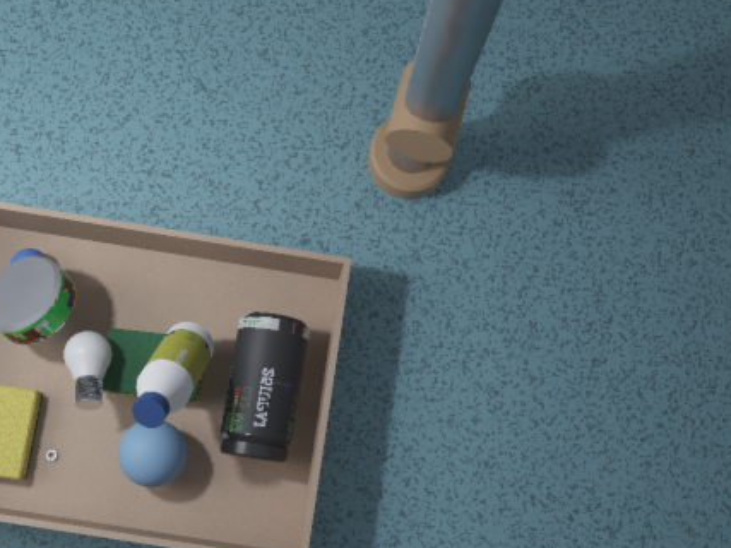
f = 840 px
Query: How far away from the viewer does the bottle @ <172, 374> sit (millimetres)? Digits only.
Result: 727
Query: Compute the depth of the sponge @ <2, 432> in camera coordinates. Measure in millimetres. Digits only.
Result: 801
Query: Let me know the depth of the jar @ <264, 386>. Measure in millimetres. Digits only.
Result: 794
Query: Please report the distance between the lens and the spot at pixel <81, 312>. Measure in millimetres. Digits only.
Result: 863
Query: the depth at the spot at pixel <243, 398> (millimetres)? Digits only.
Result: 793
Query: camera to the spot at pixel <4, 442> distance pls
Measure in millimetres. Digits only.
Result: 799
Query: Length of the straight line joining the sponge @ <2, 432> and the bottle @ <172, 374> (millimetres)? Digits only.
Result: 214
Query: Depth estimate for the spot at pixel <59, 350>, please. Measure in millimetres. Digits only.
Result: 851
